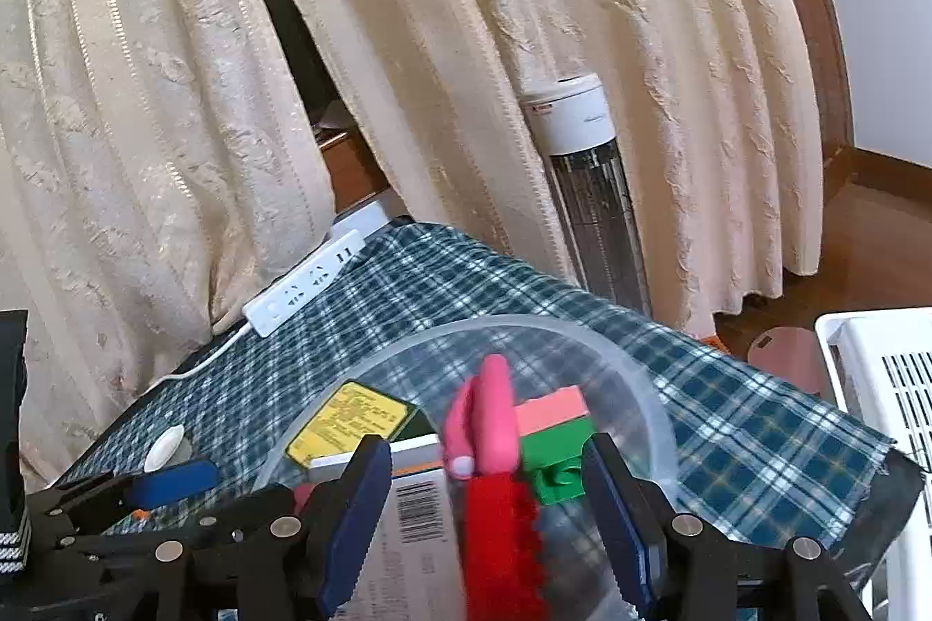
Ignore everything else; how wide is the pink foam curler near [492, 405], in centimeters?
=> Something like 1.9 cm.
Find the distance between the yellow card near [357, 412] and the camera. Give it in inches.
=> Roughly 9.0 in.
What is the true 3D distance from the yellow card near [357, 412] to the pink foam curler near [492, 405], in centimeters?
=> Close to 8.7 cm.
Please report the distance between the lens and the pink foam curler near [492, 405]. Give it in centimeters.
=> The camera is 18.7 cm from the pink foam curler near [492, 405].
